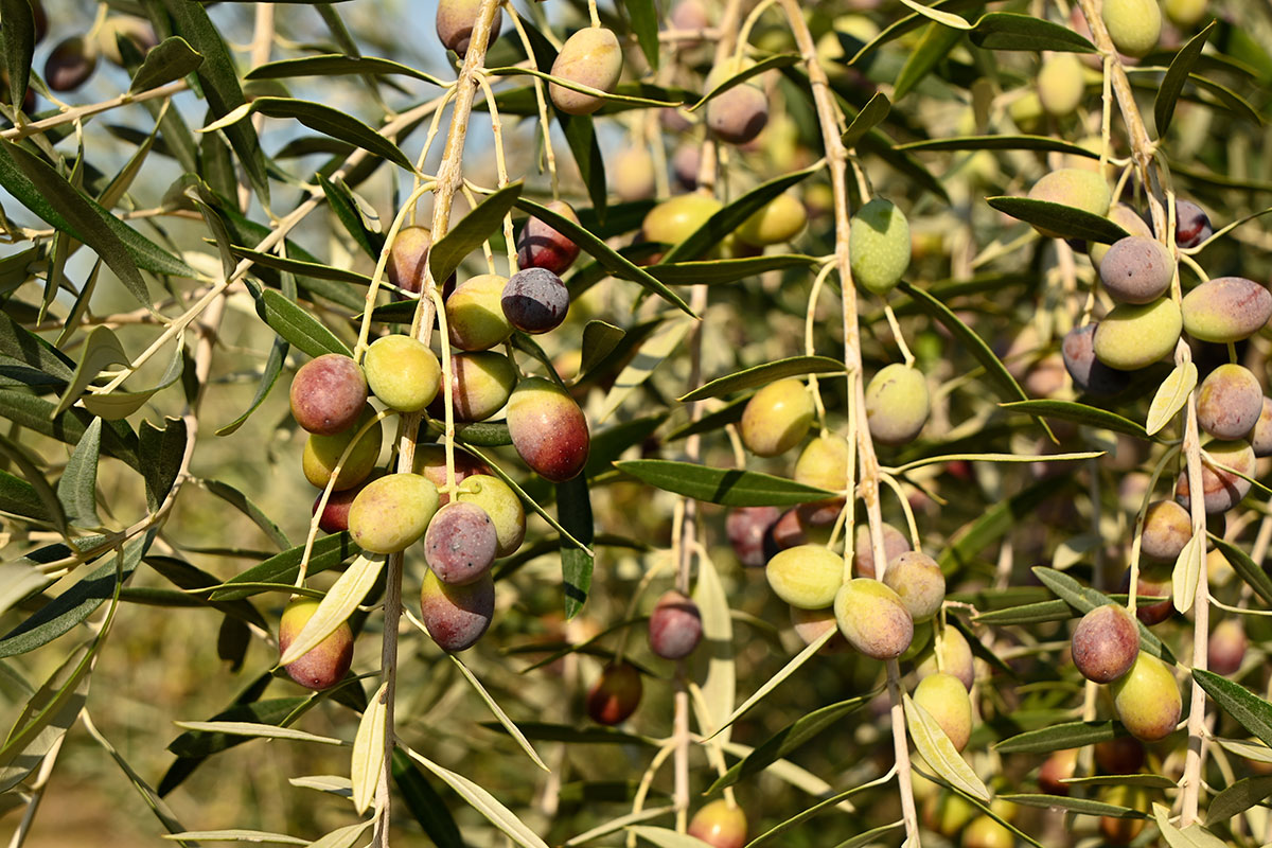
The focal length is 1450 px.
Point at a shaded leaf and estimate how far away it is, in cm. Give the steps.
Position in the image: (721, 484)
Edge pixels: (615, 466), (833, 495)
Apparent size = √((833 - 615)² + (495 - 466)²) = 220 px
Real size ≈ 5.2 cm
Distance from the camera = focal length · real size / apparent size = 1450 · 5.2 / 220 = 34.3 cm
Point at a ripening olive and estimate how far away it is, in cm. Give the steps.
Position in the image: (319, 655)
Edge pixels: (287, 604), (336, 683)
Apparent size = √((336 - 287)² + (683 - 604)²) = 93 px
Real size ≈ 1.8 cm
Distance from the camera = focal length · real size / apparent size = 1450 · 1.8 / 93 = 28.1 cm
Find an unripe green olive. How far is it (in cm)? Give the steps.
Position in the image: (879, 246)
Edge pixels: (877, 294), (880, 198)
Apparent size = √((880 - 877)² + (294 - 198)²) = 96 px
Real size ≈ 2.2 cm
Distance from the camera = focal length · real size / apparent size = 1450 · 2.2 / 96 = 33.2 cm
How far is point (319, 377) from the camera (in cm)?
27.1
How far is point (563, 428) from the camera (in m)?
0.288
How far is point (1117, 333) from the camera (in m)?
0.324
